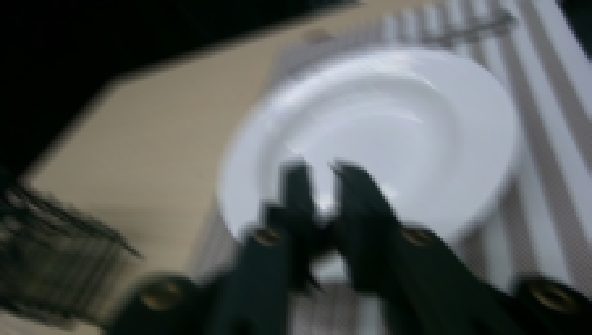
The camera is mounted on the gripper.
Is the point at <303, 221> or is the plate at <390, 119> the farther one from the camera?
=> plate at <390, 119>
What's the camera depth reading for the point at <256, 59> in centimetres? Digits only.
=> 46.2
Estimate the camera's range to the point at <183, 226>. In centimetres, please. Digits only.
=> 29.3
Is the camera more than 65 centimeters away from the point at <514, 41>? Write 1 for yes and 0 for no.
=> 0
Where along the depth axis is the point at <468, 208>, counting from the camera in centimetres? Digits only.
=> 15.5
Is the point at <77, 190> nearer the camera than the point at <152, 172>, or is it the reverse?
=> point at <152, 172>
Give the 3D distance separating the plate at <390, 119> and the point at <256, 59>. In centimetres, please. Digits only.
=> 28.0
